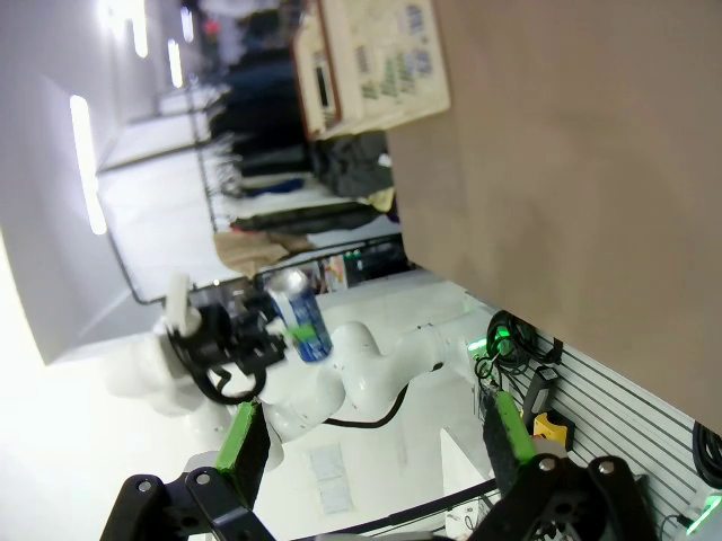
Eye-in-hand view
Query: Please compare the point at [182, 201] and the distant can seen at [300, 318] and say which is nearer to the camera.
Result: distant can seen at [300, 318]
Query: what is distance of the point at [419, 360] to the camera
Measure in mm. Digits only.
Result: 928
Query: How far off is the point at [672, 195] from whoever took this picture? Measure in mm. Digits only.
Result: 293
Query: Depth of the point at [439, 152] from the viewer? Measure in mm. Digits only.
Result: 757
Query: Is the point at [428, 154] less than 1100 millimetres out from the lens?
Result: yes
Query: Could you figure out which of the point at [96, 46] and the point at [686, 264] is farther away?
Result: point at [96, 46]
